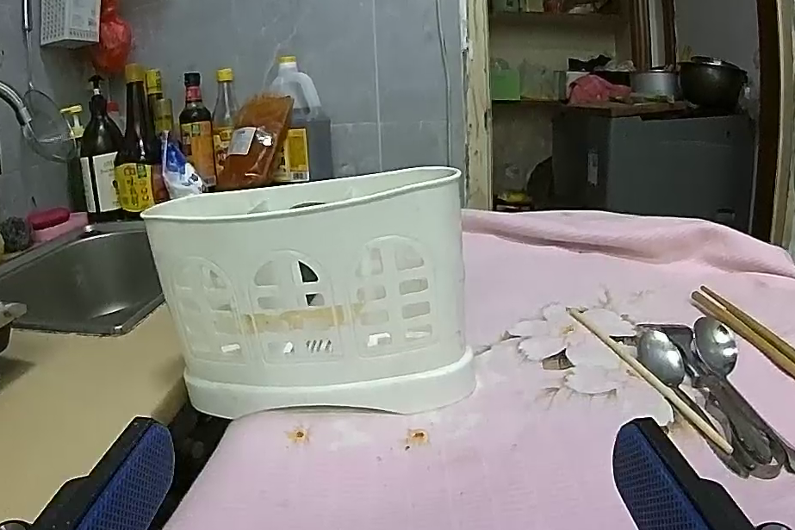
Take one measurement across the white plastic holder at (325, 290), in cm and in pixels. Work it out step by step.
True size ≈ 13.9 cm
Opposite edges: (300, 184), (327, 405)
Size in the image = √((327 - 300)² + (405 - 184)²) = 223 px
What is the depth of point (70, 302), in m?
0.723
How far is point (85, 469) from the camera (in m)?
0.236
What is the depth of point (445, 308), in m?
0.291
